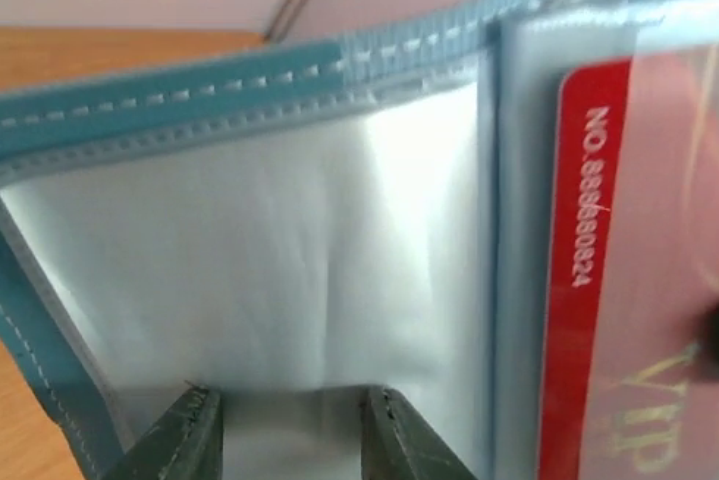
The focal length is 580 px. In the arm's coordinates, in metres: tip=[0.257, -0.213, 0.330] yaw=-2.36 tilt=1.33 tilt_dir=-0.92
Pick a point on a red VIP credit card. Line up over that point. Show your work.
Red VIP credit card: at (656, 219)
Spot straight below the gripper: (292, 419)
Error right in the image ≈ 0.026 m
Error up in the image ≈ 0.011 m
Image right, in the arm's axes = (cos(yaw), sin(yaw)) = (cos(-2.36), sin(-2.36)) = (-0.710, -0.704)
Image up, in the arm's axes = (-sin(yaw), cos(yaw)) = (0.704, -0.710)
Move = error right × image right + error up × image up = 0.026 × (-0.710, -0.704) + 0.011 × (0.704, -0.710) = (-0.011, -0.026) m
Goal = tip + move = (0.257, -0.213) + (-0.011, -0.026) = (0.246, -0.239) m
Distance to move = √((-0.011)² + (-0.026)²) = 0.028 m
Lined up before the move (within 0.02 m)? 0.028 ≥ 0.02, so no
